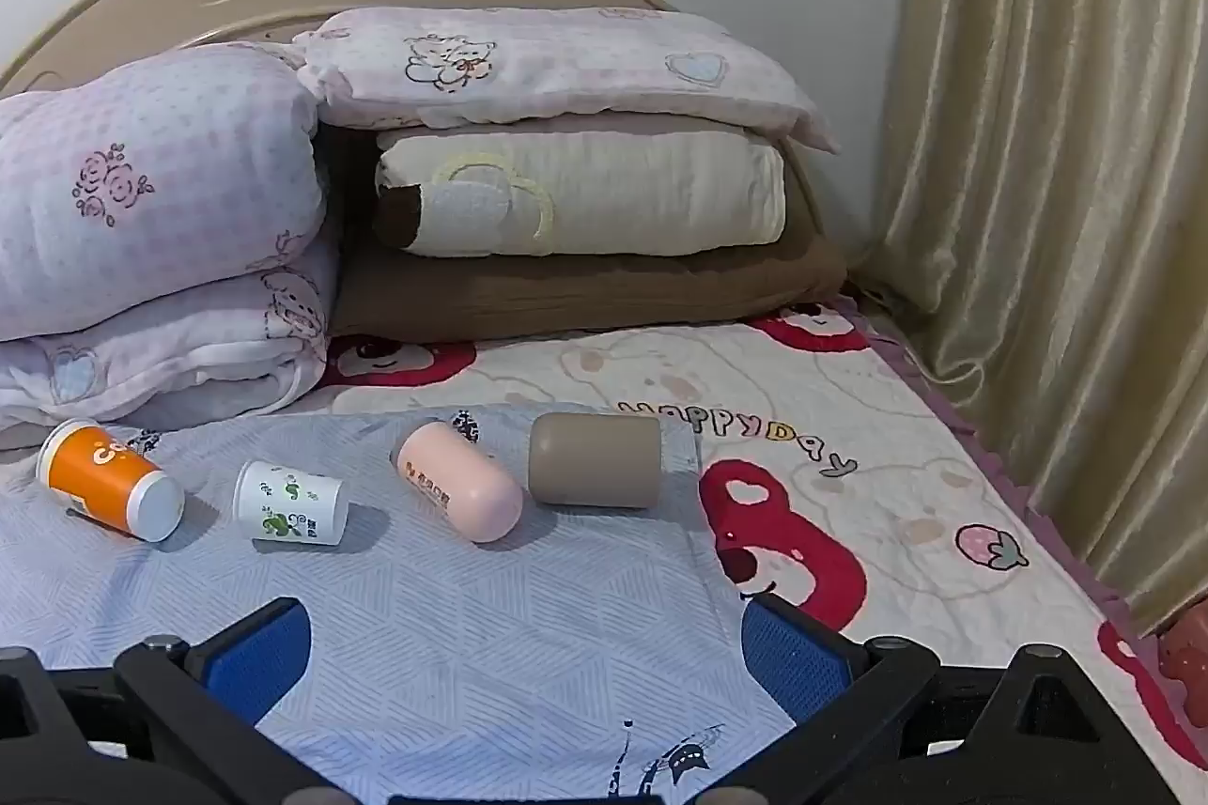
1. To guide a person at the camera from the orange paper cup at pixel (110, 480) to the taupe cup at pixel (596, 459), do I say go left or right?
Right.
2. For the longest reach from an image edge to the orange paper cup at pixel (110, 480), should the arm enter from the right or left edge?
Right.
